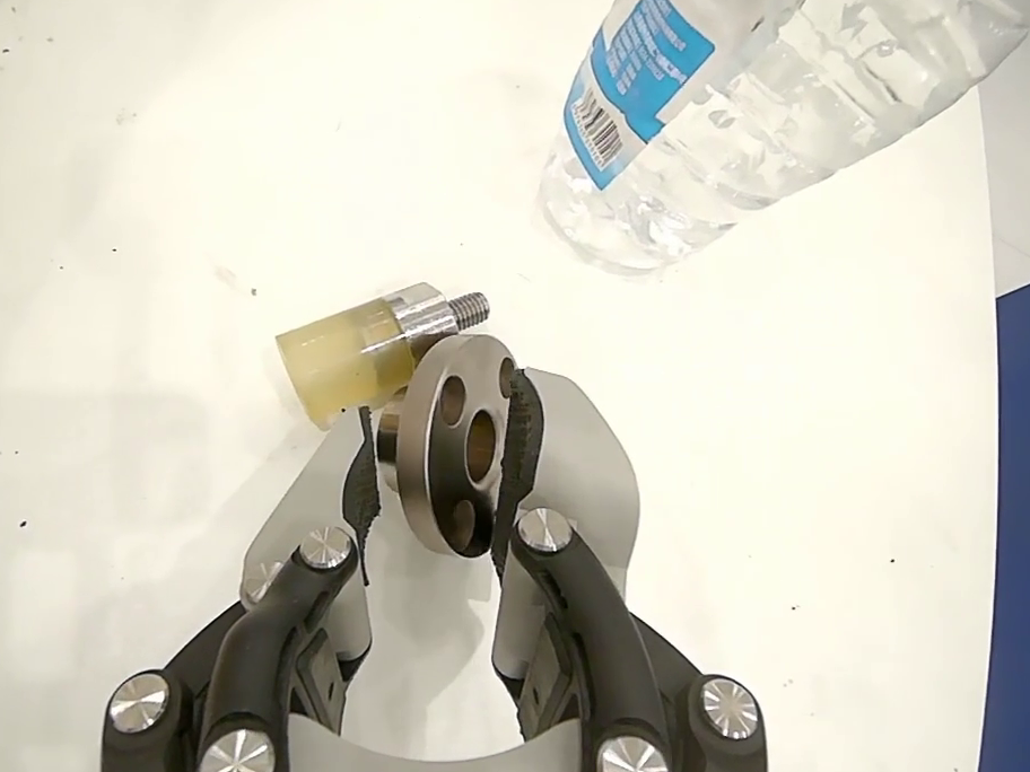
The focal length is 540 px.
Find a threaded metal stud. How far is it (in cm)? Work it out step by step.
Location: (363, 348)
Edges: (292, 385), (489, 310)
Size in pixels = sqrt((489 - 292)**2 + (385 - 310)**2) = 211 px
Actual size ~ 6.0 cm
Distance = focal length * actual size / size in pixels = 540 * 6.0 / 211 = 15.4 cm
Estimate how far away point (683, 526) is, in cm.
17.7
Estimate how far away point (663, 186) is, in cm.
15.0
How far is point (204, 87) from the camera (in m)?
0.185
